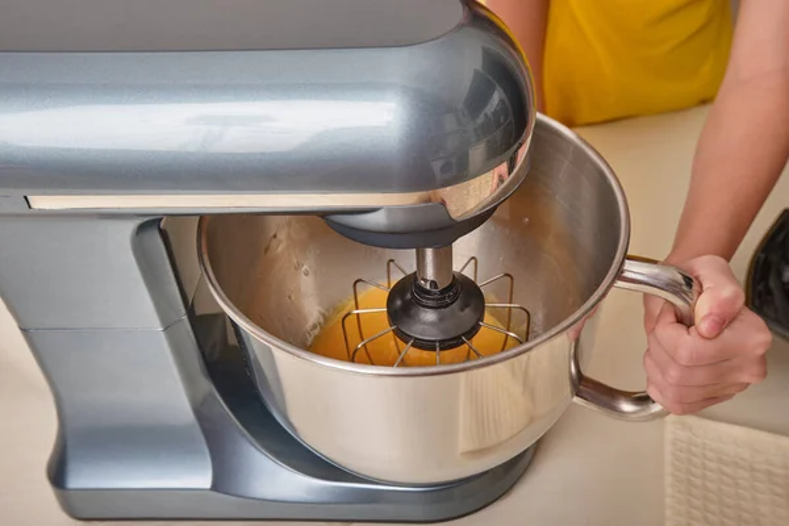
- Give me the depth of the bowl handle located at (x=648, y=286). Measure in cm.
- From the viewpoint of this photo, the bowl handle located at (x=648, y=286) is 66.8 centimetres away.
- Can you tell whether the bowl handle located at (x=648, y=286) is broader than 9 centimetres? Reply YES or NO.
- NO.
- distance camera the bowl rim
Measure in cm.
- The bowl rim sits 63.0 centimetres from the camera.
- Checking: how far is the mixer base located at (x=259, y=466) from the wire whisk attachment located at (x=422, y=351), in cm?
- Going straight from the mixer base located at (x=259, y=466) to the wire whisk attachment located at (x=422, y=351) covers 12.4 centimetres.
